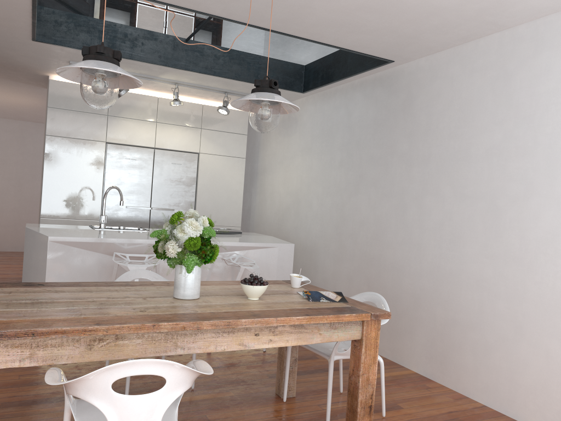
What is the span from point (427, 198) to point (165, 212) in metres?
3.38

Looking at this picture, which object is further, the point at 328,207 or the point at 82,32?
the point at 328,207

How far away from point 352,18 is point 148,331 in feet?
8.00

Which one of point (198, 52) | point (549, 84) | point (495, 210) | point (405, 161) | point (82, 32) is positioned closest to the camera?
point (549, 84)

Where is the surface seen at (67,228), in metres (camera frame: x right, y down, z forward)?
(-1.84, 0.15, 4.20)

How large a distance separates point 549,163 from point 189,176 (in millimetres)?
4234

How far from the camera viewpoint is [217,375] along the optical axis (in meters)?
3.42

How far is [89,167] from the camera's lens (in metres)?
5.57

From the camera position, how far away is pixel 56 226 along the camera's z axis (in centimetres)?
437

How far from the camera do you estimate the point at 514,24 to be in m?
3.16

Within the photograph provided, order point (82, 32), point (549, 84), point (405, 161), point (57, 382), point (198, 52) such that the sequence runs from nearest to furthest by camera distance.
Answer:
point (57, 382), point (549, 84), point (405, 161), point (82, 32), point (198, 52)

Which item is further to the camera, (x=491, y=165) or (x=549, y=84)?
(x=491, y=165)

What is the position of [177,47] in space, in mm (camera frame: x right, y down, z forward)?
(-1011, -1595, 4756)

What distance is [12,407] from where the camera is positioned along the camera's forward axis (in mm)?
2711

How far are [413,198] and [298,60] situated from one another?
2.19 metres

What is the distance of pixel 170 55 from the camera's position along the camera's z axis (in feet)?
15.5

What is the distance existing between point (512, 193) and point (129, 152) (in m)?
4.27

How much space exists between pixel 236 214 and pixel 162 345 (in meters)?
4.50

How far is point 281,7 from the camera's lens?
3.16 m

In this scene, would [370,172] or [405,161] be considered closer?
[405,161]

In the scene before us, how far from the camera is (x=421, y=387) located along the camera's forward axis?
137 inches

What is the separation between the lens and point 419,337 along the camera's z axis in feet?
12.4

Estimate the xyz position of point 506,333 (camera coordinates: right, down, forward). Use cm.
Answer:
(145, 79, 311)
